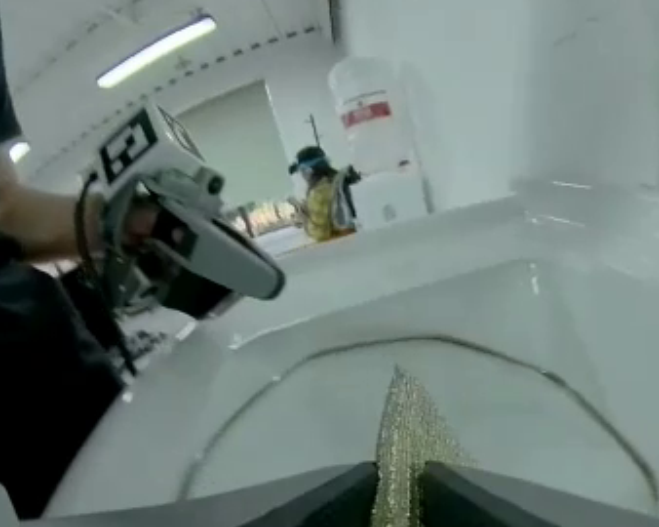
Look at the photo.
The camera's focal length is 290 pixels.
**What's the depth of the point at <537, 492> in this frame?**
2.1 in.

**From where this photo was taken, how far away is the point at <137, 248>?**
9.5 in.

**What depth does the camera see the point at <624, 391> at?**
5.7 in.

